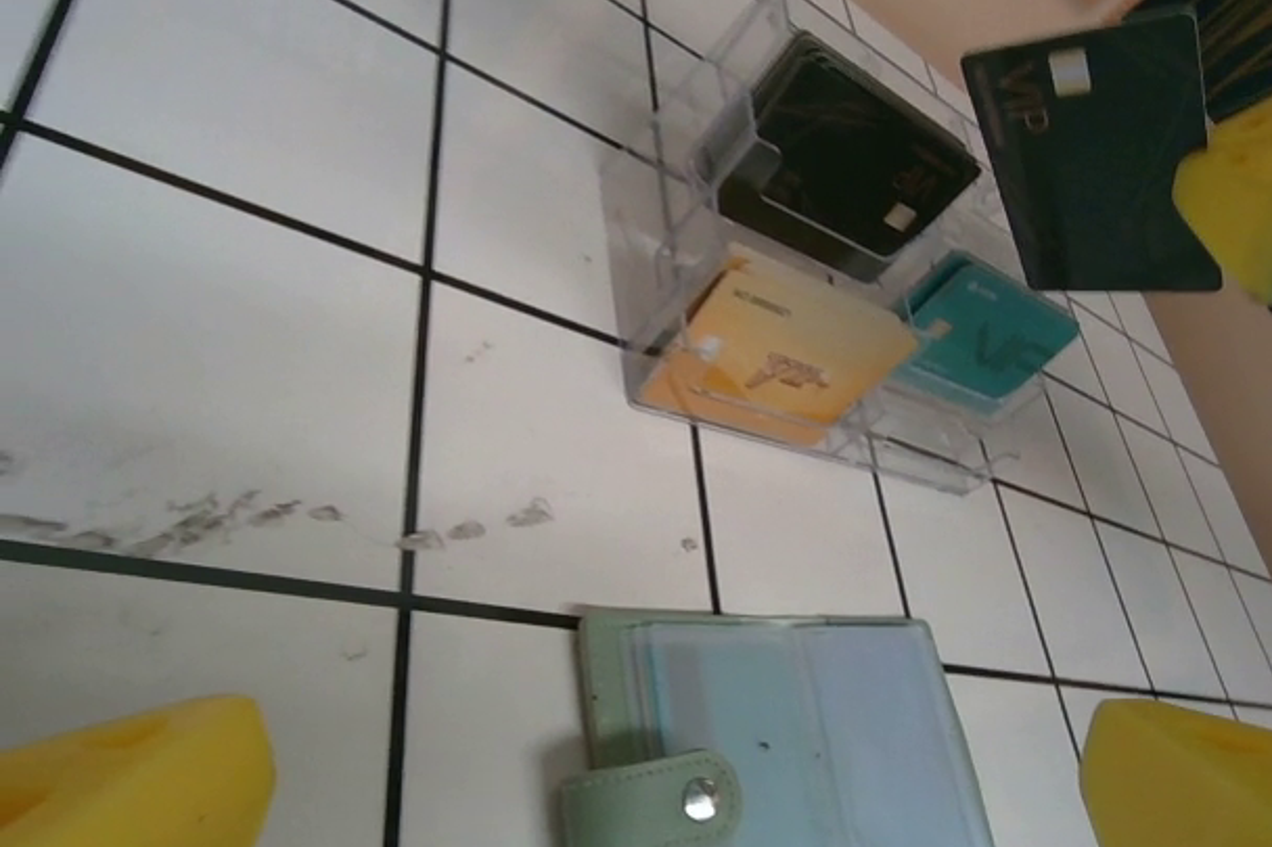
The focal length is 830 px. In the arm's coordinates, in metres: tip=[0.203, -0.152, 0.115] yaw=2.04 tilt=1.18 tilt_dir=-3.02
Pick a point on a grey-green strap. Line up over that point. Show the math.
Grey-green strap: at (649, 812)
Spot straight below the gripper: (332, 845)
Error right in the picture ≈ 0.062 m
Error up in the picture ≈ 0.010 m
Picture right, in the arm's axes = (cos(yaw), sin(yaw)) = (cos(2.04), sin(2.04)) = (-0.452, 0.892)
Picture up, in the arm's axes = (-sin(yaw), cos(yaw)) = (-0.892, -0.452)
Move = error right * picture right + error up * picture up = 0.062 * (-0.452, 0.892) + 0.010 * (-0.892, -0.452) = (-0.037, 0.051) m
Goal = tip + move = (0.203, -0.152) + (-0.037, 0.051) = (0.166, -0.101) m
Length of the move = sqrt((-0.037)^2 + 0.051^2) = 0.063 m
Lined up already (within 0.02 m)? 0.063 >= 0.02, so no
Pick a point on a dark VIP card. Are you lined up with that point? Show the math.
Dark VIP card: at (1091, 116)
Spot straight below the gripper: (332, 845)
Error right in the picture ≈ 0.101 m
Error up in the picture ≈ 0.160 m
Picture right, in the arm's axes = (cos(yaw), sin(yaw)) = (cos(2.04), sin(2.04)) = (-0.452, 0.892)
Picture up, in the arm's axes = (-sin(yaw), cos(yaw)) = (-0.892, -0.452)
Move = error right * picture right + error up * picture up = 0.101 * (-0.452, 0.892) + 0.160 * (-0.892, -0.452) = (-0.188, 0.018) m
Goal = tip + move = (0.203, -0.152) + (-0.188, 0.018) = (0.015, -0.134) m
Length of the move = sqrt((-0.188)^2 + 0.018^2) = 0.189 m
Lined up (within 0.02 m)? 0.189 >= 0.02, so no
